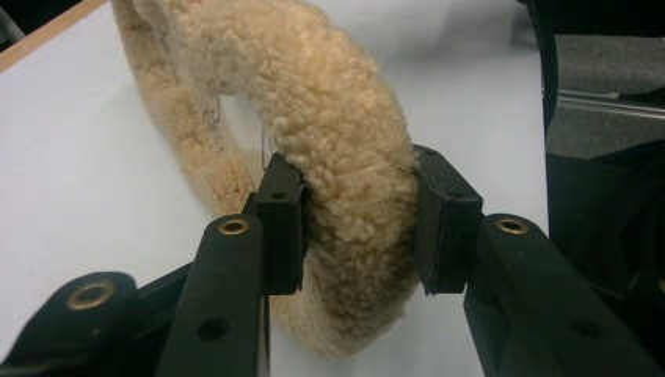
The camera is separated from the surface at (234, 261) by 6.7 centimeters.
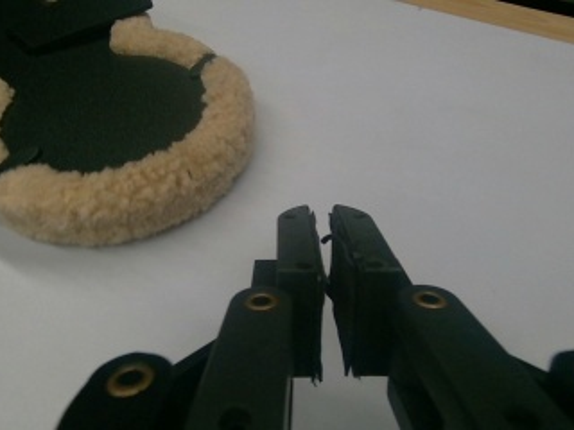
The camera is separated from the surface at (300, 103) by 22.9 centimeters.
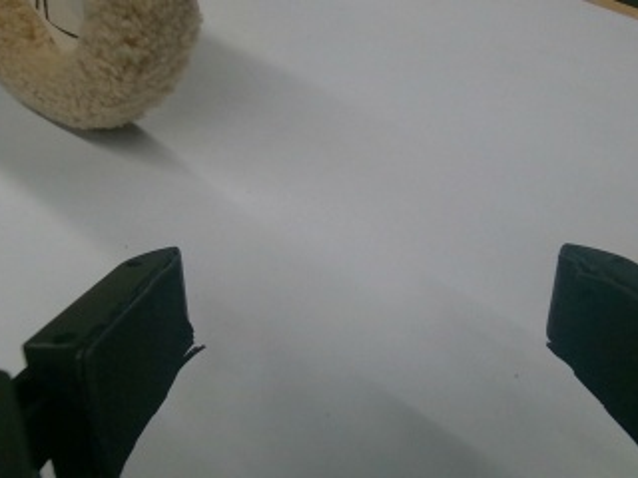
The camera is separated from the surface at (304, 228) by 16.3 centimeters.
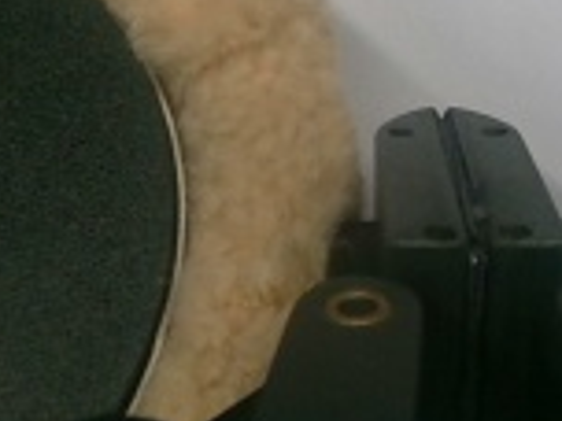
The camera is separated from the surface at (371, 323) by 6.8 centimeters.
